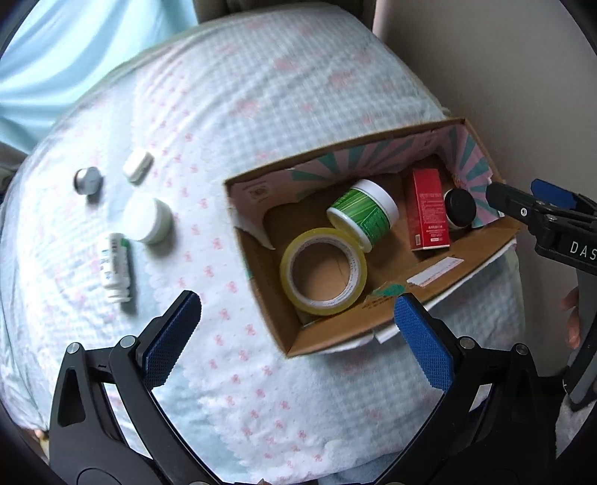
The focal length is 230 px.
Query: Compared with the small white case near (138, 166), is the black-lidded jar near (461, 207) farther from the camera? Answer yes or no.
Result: No.
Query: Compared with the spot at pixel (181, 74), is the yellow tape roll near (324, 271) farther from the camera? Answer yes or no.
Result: No.
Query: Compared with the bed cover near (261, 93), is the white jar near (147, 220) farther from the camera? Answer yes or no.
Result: No.
